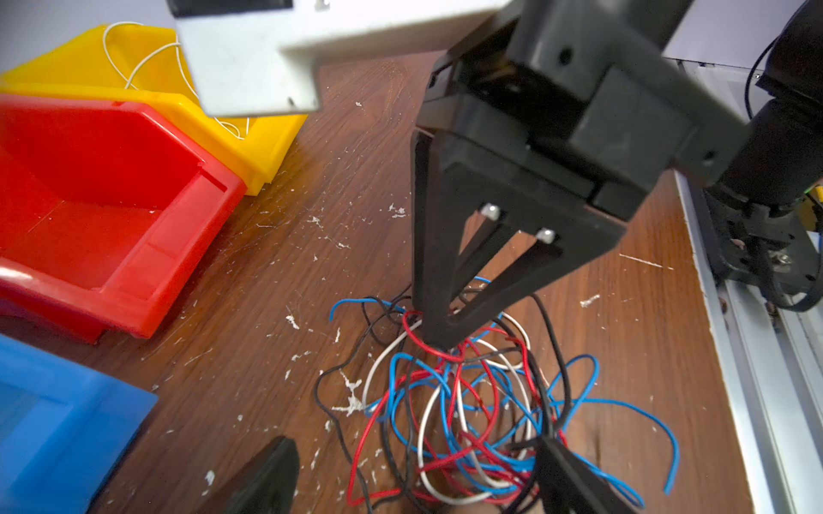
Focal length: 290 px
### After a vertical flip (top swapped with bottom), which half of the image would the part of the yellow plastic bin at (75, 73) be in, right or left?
left

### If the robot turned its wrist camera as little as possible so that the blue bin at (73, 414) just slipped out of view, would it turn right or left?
right

